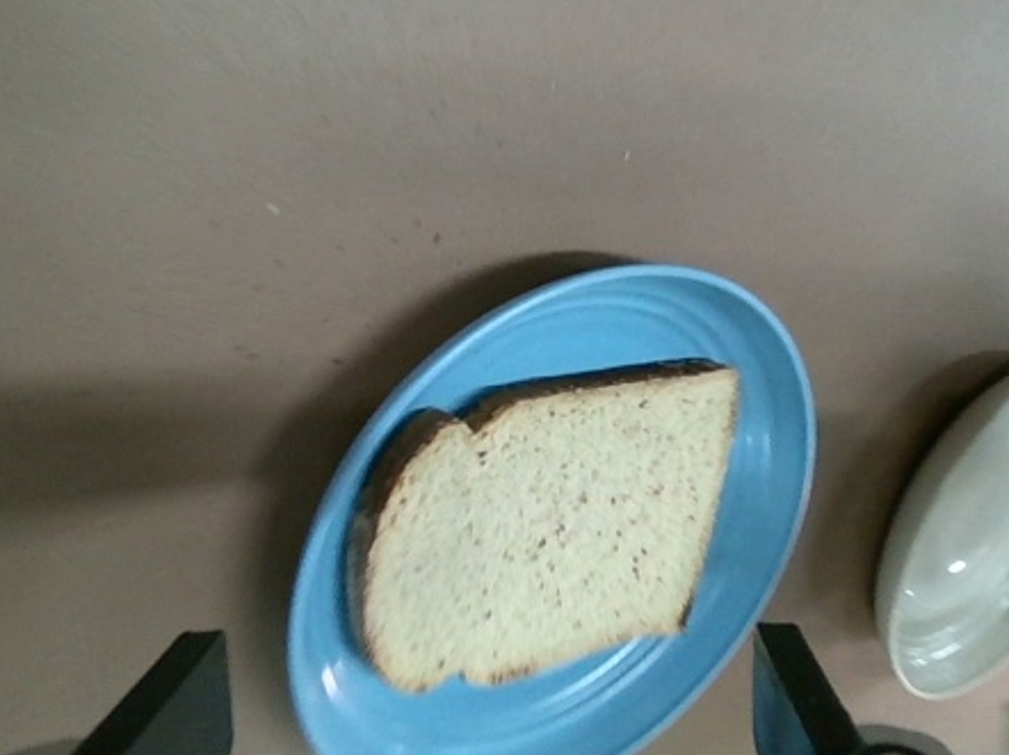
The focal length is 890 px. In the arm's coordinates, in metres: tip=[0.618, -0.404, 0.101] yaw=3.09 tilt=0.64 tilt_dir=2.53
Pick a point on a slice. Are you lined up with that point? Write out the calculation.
Slice: pixel (533, 530)
Spot straight below the gripper: (313, 414)
Error right in the image ~ 0.060 m
Error up in the image ~ -0.054 m
Image right, in the arm's axes = (cos(yaw), sin(yaw)) = (cos(3.09), sin(3.09)) = (-0.999, 0.052)
Image up, in the arm's axes = (-sin(yaw), cos(yaw)) = (-0.052, -0.999)
Move = error right * image right + error up * image up = 0.060 * (-0.999, 0.052) + (-0.054) * (-0.052, -0.999) = (-0.057, 0.057) m
New position = tip + move = (0.618, -0.404) + (-0.057, 0.057) = (0.561, -0.347) m
Distance to move = sqrt((-0.057)**2 + 0.057**2) = 0.081 m
Lined up (within 0.02 m)? 0.081 >= 0.02, so no
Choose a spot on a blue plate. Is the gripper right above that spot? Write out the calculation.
Blue plate: pixel (450, 753)
Spot straight below the gripper: (313, 414)
Error right in the image ~ 0.025 m
Error up in the image ~ -0.134 m
Image right, in the arm's axes = (cos(yaw), sin(yaw)) = (cos(3.09), sin(3.09)) = (-0.999, 0.052)
Image up, in the arm's axes = (-sin(yaw), cos(yaw)) = (-0.052, -0.999)
Move = error right * image right + error up * image up = 0.025 * (-0.999, 0.052) + (-0.134) * (-0.052, -0.999) = (-0.018, 0.135) m
New position = tip + move = (0.618, -0.404) + (-0.018, 0.135) = (0.600, -0.269) m
Distance to move = sqrt((-0.018)**2 + 0.135**2) = 0.136 m
Lined up (within 0.02 m)? 0.136 >= 0.02, so no
